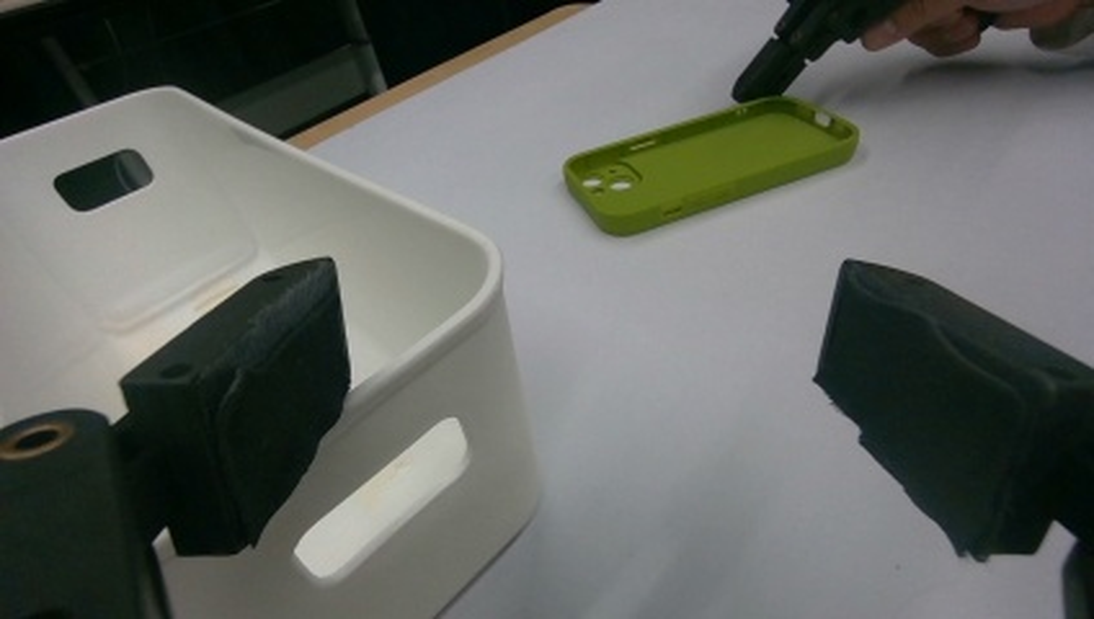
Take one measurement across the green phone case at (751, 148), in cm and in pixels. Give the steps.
Real span ≈ 16.0 cm
Opposite edges: (580, 202), (844, 120)
Span in the image = √((844 - 580)² + (202 - 120)²) = 276 px
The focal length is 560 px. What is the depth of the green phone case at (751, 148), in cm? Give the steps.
Depth = focal length × real span / span in the image = 560 × 16.0 / 276 = 32.5 cm
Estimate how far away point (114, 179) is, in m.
1.517
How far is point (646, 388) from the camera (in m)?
0.211
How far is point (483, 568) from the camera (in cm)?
16.8
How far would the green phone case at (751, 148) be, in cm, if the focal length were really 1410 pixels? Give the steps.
Depth = focal length × real span / span in the image = 1410 × 16.0 / 276 = 81.7 cm
